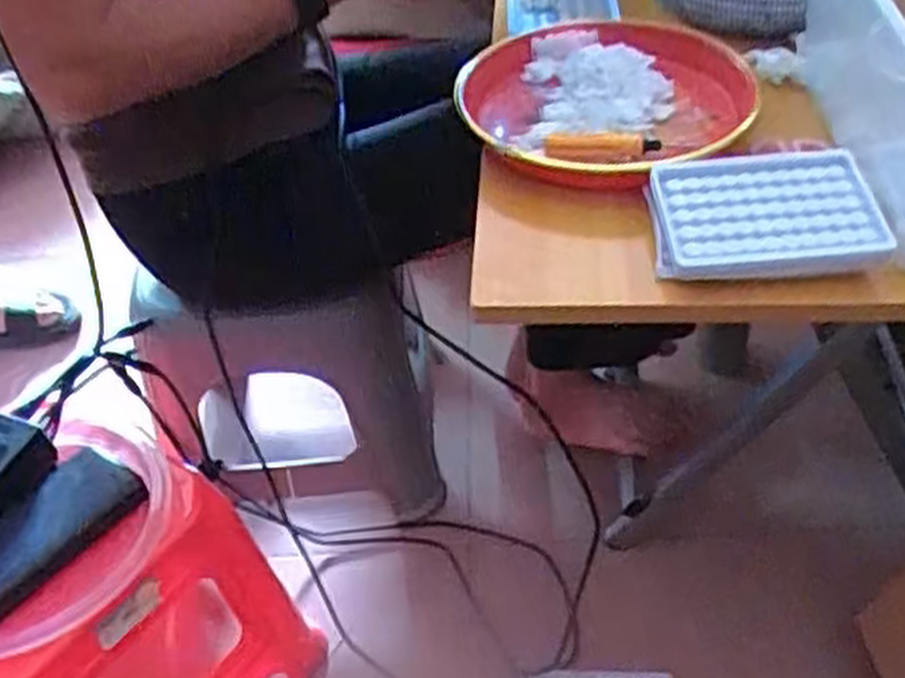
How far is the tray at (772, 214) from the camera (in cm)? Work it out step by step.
Edge pixels: (652, 230), (882, 210)
Actual span: about 14.3 cm
Apparent span = sqrt((882 - 652)^2 + (230 - 210)^2) = 231 px
Focal length: about 930 px
Depth = focal length * actual span / apparent span = 930 * 14.3 / 231 = 57.6 cm
